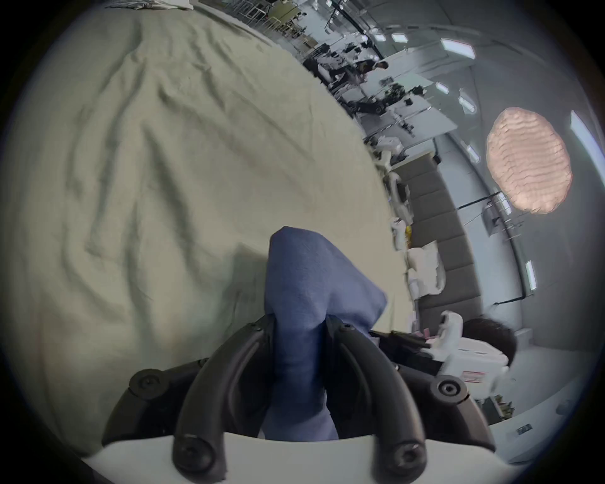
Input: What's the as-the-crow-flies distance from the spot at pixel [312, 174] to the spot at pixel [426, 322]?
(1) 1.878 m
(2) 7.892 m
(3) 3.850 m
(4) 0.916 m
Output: 4
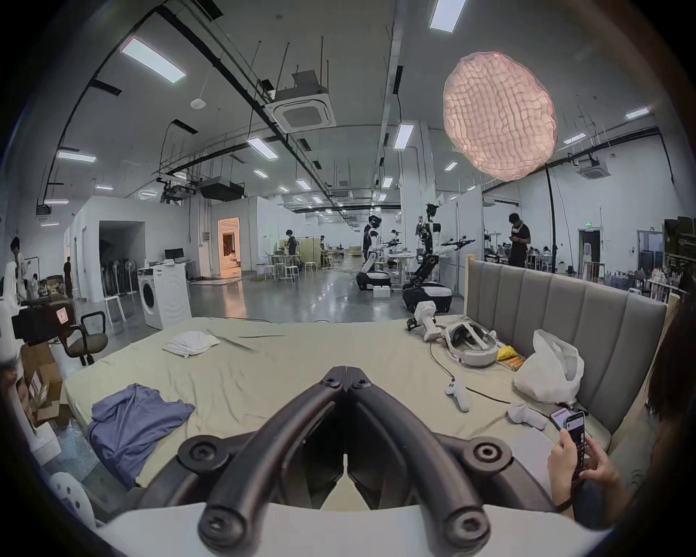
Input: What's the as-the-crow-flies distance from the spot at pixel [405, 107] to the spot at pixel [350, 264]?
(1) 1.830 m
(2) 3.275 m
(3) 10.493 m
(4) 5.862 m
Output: 4
